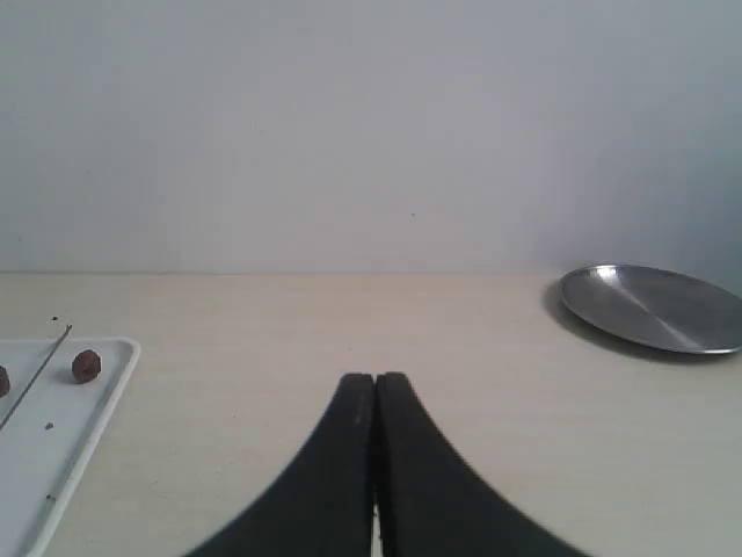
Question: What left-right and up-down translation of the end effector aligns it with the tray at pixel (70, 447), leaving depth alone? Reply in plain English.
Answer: Go 20.6 centimeters left and 19.0 centimeters down.

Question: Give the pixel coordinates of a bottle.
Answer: I can't tell, because I don't see any bottle.

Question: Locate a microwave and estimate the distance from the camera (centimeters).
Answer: I don't see any microwave in this image.

